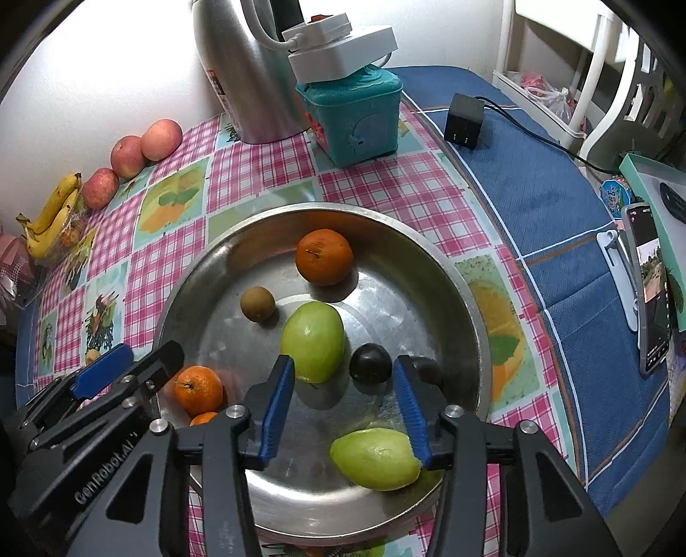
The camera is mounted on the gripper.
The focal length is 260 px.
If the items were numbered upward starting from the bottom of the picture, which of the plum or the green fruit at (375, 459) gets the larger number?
the plum
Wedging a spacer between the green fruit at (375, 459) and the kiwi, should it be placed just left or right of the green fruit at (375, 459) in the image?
left
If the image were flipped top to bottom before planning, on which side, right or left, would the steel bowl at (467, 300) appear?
right
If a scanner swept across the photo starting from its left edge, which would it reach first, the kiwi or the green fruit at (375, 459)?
the kiwi
